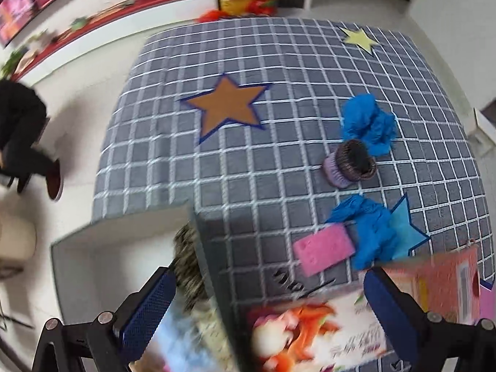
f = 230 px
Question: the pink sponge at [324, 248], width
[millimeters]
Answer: 47 mm

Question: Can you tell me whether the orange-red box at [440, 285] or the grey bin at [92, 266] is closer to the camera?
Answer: The orange-red box

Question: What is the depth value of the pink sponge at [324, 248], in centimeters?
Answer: 26.9 cm

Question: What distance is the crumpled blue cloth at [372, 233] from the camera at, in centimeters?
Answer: 24.7 cm

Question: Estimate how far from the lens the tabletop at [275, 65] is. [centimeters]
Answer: 36.7 cm

